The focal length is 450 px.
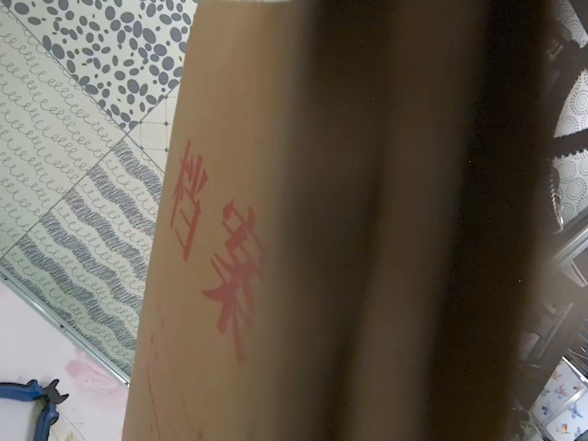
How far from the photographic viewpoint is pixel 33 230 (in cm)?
74.0

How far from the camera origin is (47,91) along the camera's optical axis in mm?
668

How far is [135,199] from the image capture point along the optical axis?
2.430 feet

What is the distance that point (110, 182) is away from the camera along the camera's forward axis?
2.384 feet

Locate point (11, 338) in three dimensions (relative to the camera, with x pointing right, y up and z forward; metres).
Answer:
(-0.384, -0.146, 0.628)

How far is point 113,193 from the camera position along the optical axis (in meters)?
0.73

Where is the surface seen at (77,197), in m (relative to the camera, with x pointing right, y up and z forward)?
(-0.355, 0.038, 0.730)

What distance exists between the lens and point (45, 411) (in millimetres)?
588

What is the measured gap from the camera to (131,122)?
2.288 feet

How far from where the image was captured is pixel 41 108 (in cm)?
67.5

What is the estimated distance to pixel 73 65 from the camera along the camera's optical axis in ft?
2.16

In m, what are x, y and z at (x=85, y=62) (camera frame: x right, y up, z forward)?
(-0.320, 0.228, 0.659)
